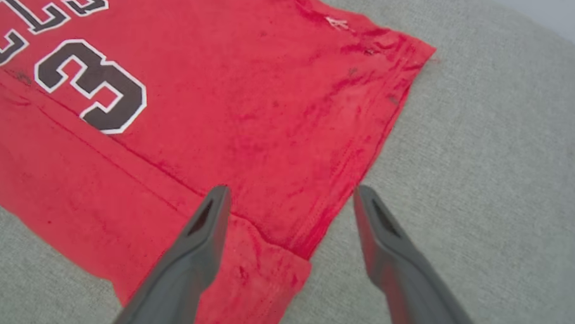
Euclidean the hem at pixel (365, 162)–point (0, 111): 10 inches
the hem at pixel (365, 162) depth from viewpoint: 8 inches
camera-to-point (537, 112) distance: 10 inches
distance from point (146, 26) to point (203, 154): 4 inches
point (203, 154) vs point (146, 26) nearer: point (203, 154)
distant one of point (534, 78), point (545, 192): point (534, 78)
lens-to-point (116, 197) distance: 7 inches
